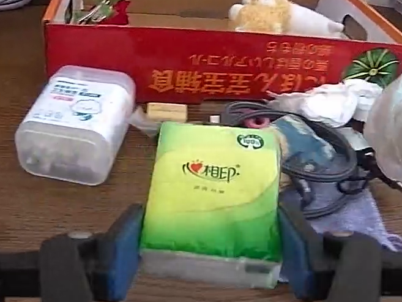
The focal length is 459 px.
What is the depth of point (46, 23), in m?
0.34
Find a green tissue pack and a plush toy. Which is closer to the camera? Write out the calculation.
Green tissue pack: at (216, 188), depth ≈ 15.7 cm
Plush toy: at (277, 17), depth ≈ 48.4 cm
Depths: 15.7 < 48.4
Closer: green tissue pack
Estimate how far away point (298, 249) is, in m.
0.11
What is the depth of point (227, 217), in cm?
14.8
